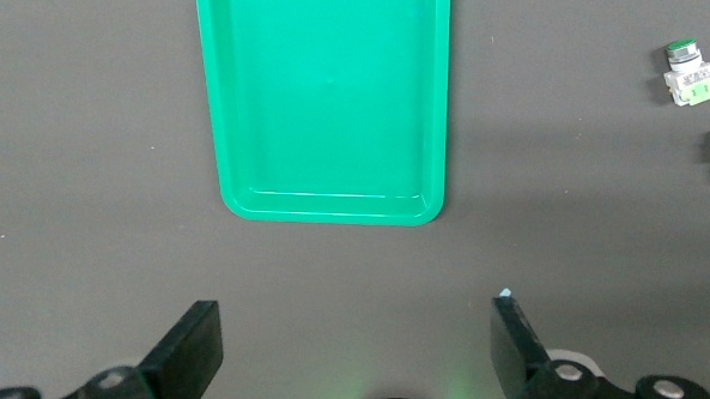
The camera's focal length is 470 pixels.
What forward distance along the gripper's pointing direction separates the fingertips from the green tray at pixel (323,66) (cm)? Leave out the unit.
36.8
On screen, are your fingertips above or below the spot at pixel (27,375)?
above
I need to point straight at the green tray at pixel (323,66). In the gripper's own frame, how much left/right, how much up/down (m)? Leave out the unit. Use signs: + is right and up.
[-0.061, 0.129]
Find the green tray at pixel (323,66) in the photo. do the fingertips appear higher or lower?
lower
